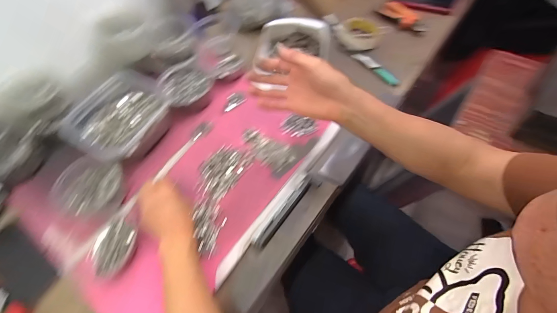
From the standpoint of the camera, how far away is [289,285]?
60.1 cm

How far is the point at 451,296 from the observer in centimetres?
29.6

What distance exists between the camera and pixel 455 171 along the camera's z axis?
367 millimetres

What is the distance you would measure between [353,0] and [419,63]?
0.336 metres

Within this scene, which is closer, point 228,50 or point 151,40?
point 151,40

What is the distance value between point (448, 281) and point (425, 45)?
540 millimetres

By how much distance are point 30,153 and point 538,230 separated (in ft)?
2.389

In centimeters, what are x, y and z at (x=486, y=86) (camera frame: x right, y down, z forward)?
(48.2, -16.2, 61.2)

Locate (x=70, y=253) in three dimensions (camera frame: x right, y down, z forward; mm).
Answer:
(-353, 163, 434)

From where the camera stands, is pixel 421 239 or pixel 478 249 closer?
pixel 478 249

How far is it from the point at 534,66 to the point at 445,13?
24.0cm

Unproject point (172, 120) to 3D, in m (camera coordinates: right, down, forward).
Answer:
(-0.232, -0.078, 0.562)

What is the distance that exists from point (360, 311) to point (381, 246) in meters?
0.141

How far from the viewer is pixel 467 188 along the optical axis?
1.225 feet

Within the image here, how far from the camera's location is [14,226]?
471 millimetres

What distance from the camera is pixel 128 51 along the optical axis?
56.3 centimetres

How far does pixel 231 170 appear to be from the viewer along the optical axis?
0.498 m

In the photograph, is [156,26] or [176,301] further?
[156,26]

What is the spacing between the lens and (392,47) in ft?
2.093

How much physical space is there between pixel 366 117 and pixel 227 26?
0.519 metres

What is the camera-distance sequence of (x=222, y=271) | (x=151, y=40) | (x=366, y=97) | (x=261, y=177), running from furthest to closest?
(x=151, y=40), (x=261, y=177), (x=222, y=271), (x=366, y=97)

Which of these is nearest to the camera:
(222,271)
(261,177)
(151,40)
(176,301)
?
(176,301)

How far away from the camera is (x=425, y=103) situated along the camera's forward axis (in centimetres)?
140.6
